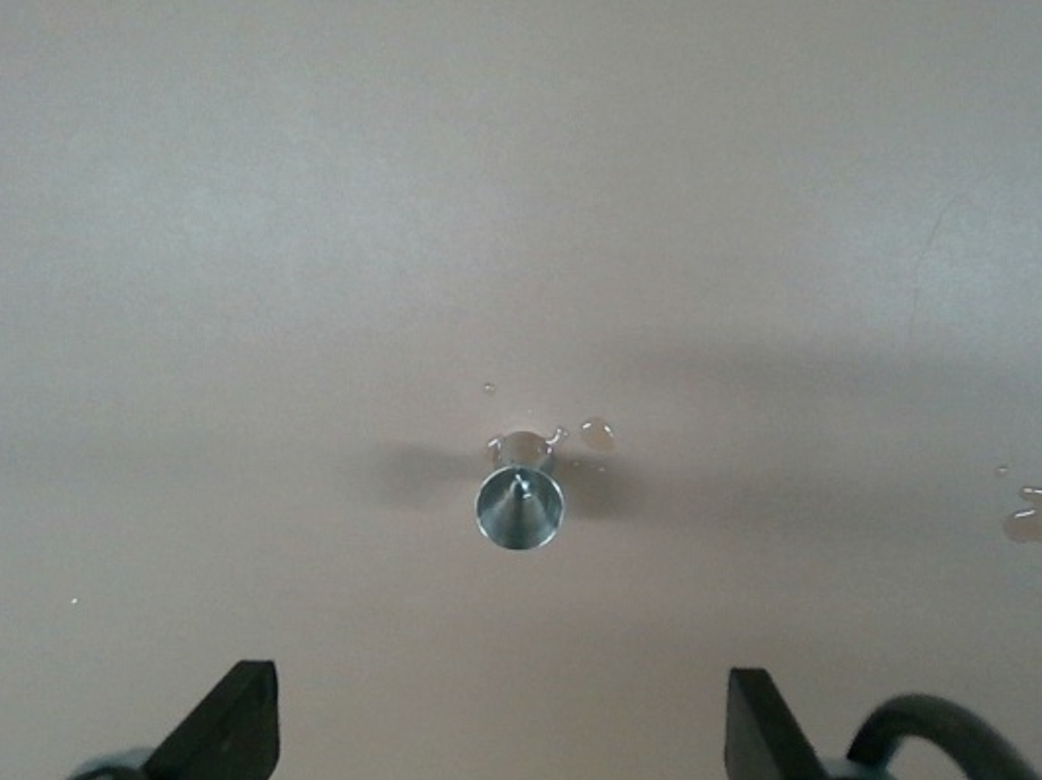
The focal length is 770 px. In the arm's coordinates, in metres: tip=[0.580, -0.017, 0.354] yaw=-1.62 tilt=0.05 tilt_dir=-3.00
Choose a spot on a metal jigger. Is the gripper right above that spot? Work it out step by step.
Metal jigger: at (519, 511)
Spot straight below the gripper: (530, 434)
Offset right in the picture ~ -0.005 m
Offset up in the picture ~ -0.026 m
Picture right, in the arm's axes = (cos(yaw), sin(yaw)) = (cos(-1.62), sin(-1.62)) = (-0.049, -0.999)
Picture up, in the arm's axes = (-sin(yaw), cos(yaw)) = (0.999, -0.049)
Move = offset right * picture right + offset up * picture up = -0.005 * (-0.049, -0.999) + (-0.026) * (0.999, -0.049) = (-0.026, 0.006) m
New position = tip + move = (0.580, -0.017) + (-0.026, 0.006) = (0.554, -0.011) m
Distance to move = sqrt((-0.026)**2 + 0.006**2) = 0.027 m
Lined up (within 0.02 m)? 0.027 >= 0.02, so no
